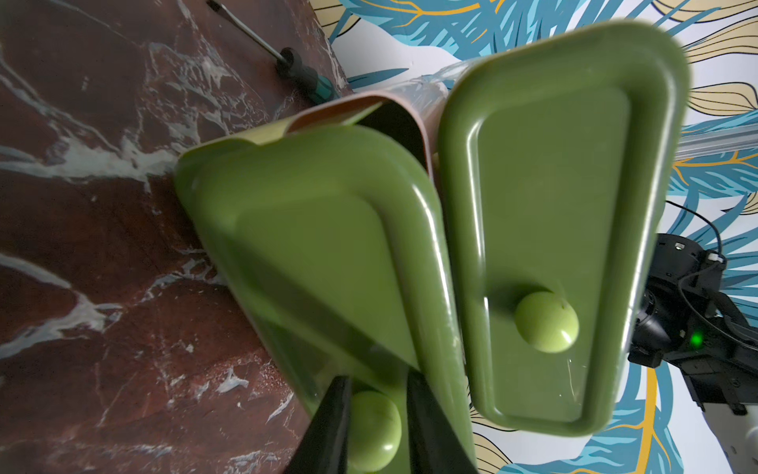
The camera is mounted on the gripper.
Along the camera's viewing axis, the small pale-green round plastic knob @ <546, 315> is 0.10 metres out.
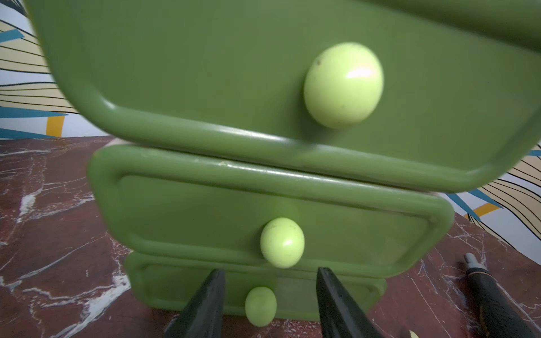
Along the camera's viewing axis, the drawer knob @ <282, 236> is 0.09 metres out.
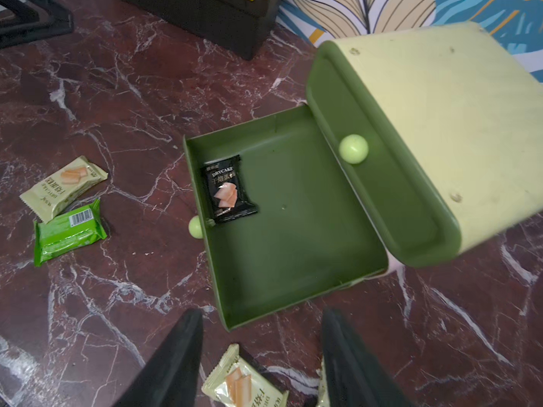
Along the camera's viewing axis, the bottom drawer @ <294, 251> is 0.30 metres out.
